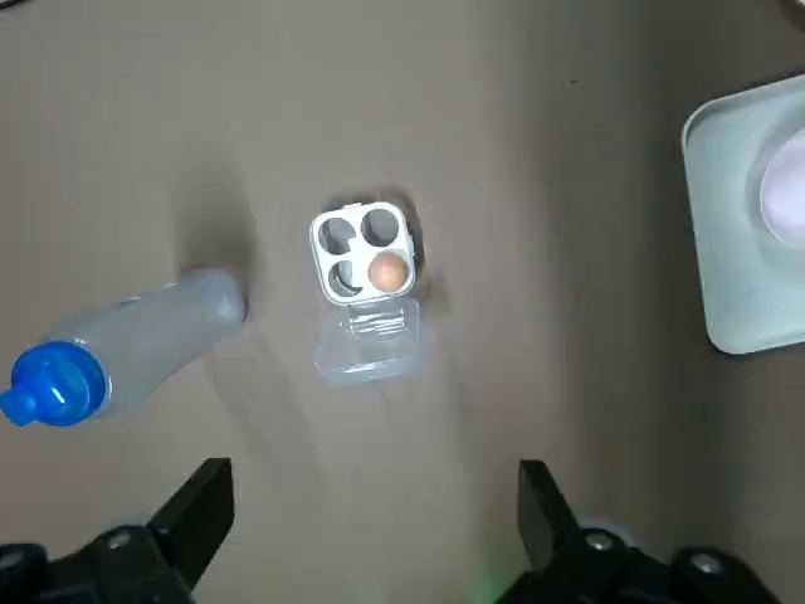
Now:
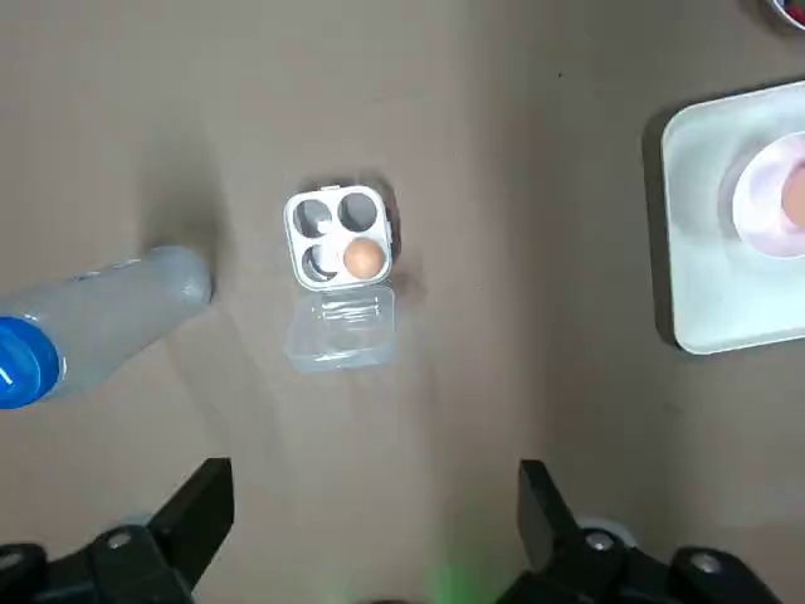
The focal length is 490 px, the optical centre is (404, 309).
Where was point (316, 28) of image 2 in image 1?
[333, 54]
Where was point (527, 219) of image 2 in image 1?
[548, 225]
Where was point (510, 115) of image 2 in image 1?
[525, 124]
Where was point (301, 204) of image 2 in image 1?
[325, 223]
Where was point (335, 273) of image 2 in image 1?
[361, 288]
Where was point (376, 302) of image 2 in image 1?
[402, 314]
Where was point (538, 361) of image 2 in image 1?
[568, 367]
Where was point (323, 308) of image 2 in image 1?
[351, 322]
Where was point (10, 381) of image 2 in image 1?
[63, 401]
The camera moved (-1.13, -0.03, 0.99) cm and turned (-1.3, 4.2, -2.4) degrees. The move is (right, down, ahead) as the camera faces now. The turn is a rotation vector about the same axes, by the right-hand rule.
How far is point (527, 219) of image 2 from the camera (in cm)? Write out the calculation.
Match in image 1: (548, 225)
Lens distortion: small
Without the rotation = (548, 225) rotated by (1.3, -4.2, 2.4) degrees = (514, 220)
Parallax in x = 514 − 527 = -13 px
Pixels from centre = 514 − 404 = 110 px
Depth = (focal length × move right − pixels from centre × move ahead) / parallax = (490 × (-1.13) − 110 × 0.99) / (-13) = (-553.7 − 108.9) / (-13) = -662.6 / (-13) = 51.0 cm
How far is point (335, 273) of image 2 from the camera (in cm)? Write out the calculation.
Match in image 1: (361, 288)
Lens distortion: small
Without the rotation = (361, 288) rotated by (1.3, -4.2, 2.4) degrees = (326, 274)
Parallax in x = 326 − 335 = -9 px, too small to triangulate
Depth ≈ 52.5 cm
